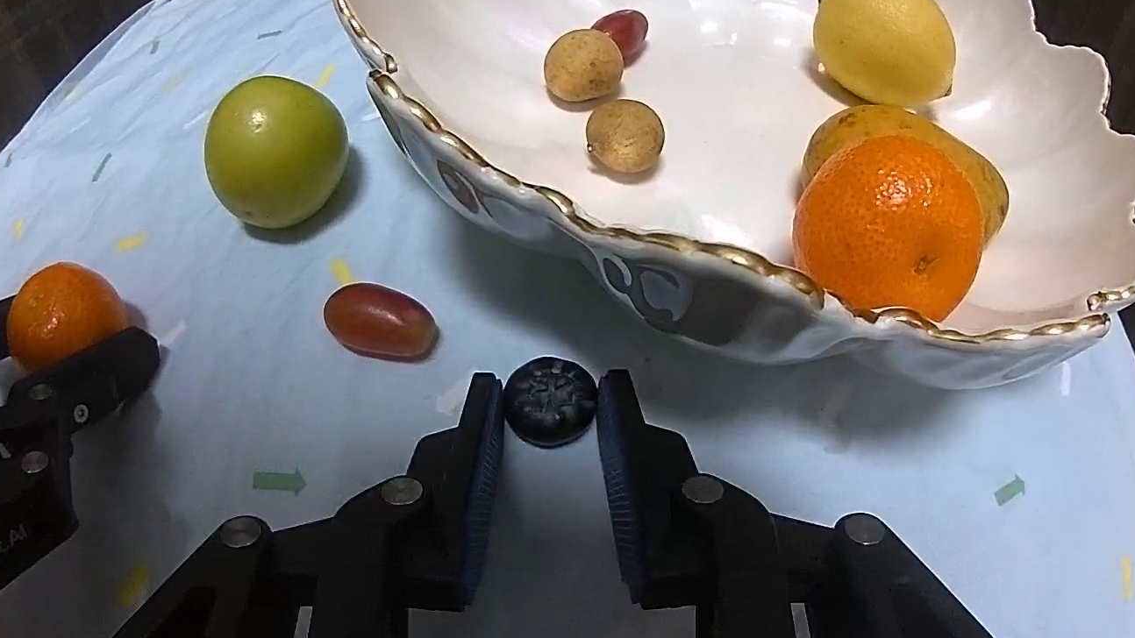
(1) If the blueberry is tapped gently on its right side as the camera sees it, so it shifts a bit, are the red date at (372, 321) and the blueberry further apart or closer together afterwards?
Solution: Closer together
(2) Scanning the image left to right, which of the lemon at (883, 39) or the red date would the arm reach last?
Solution: The lemon
(3) If the lemon were shoved straight toward the blueberry, which way would it slide in the camera's view, right or left?
Solution: Left
(4) Working up from the photo's lower edge, would the red date be met later than the lemon?
Solution: No
